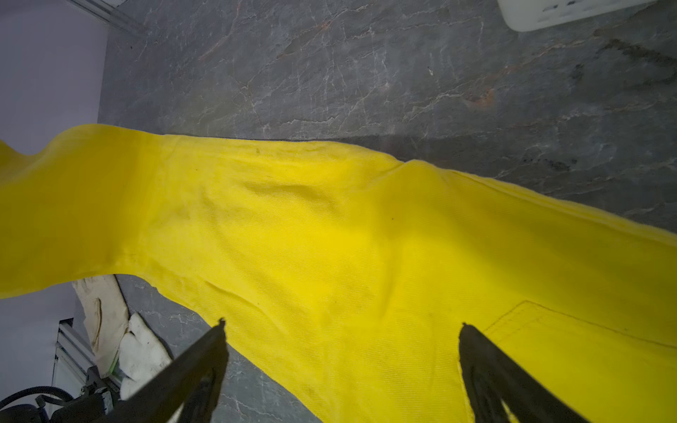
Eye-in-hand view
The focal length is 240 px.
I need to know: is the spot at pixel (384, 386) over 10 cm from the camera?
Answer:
yes
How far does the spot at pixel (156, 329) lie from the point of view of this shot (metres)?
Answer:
That's 0.364 m.
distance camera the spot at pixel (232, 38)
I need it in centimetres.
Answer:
Depth: 32.5 cm.
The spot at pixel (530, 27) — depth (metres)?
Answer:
Its depth is about 0.157 m.
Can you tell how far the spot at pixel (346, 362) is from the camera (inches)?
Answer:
8.0 in or so.
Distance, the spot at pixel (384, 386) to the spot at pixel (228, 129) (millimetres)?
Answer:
Roughly 319 mm in a straight line.
